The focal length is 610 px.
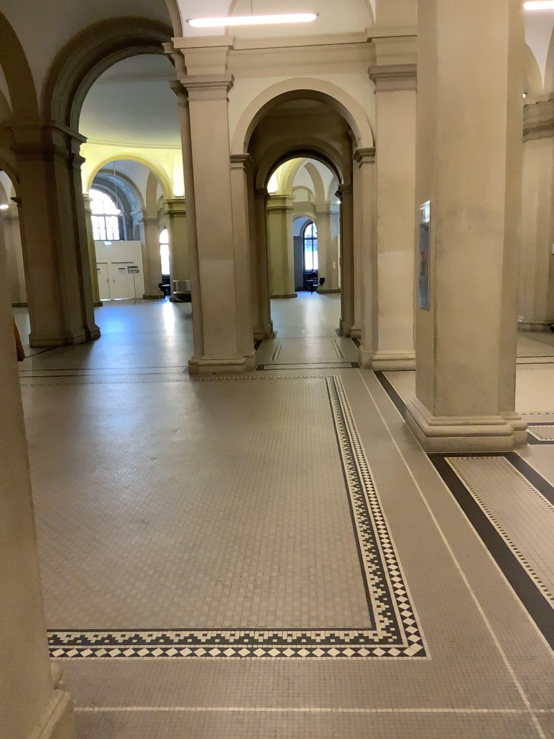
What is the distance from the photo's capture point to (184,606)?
115 inches

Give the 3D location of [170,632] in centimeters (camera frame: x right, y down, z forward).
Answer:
(-47, 120, 272)

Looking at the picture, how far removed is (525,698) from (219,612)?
52.5 inches

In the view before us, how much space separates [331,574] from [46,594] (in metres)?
1.43

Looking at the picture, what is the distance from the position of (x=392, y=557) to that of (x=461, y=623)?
65cm

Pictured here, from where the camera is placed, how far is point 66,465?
4984mm

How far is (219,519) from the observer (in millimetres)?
3912

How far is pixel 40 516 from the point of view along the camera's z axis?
13.1 ft

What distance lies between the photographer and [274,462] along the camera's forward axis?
16.3 ft

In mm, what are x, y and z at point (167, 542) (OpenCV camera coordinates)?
(-636, 1063, 3596)

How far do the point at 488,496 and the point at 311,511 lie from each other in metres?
1.19

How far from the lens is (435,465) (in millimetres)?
4758

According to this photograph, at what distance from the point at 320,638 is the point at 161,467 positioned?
8.30 ft

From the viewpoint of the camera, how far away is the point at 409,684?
2.34 metres

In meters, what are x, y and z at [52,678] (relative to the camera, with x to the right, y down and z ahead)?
(-0.75, 1.06, 2.04)

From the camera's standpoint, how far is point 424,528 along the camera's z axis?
366 cm

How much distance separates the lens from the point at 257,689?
234 centimetres
